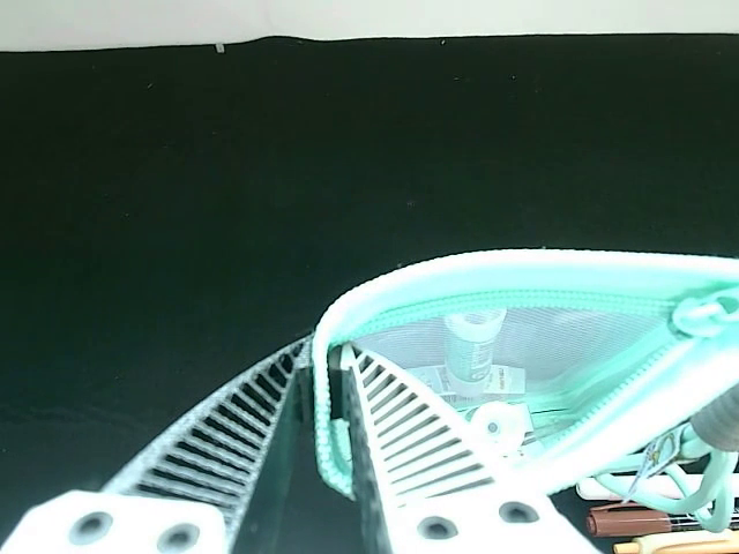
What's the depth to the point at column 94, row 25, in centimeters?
31.2 cm.
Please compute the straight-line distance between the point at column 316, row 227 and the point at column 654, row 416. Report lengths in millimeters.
194 mm.
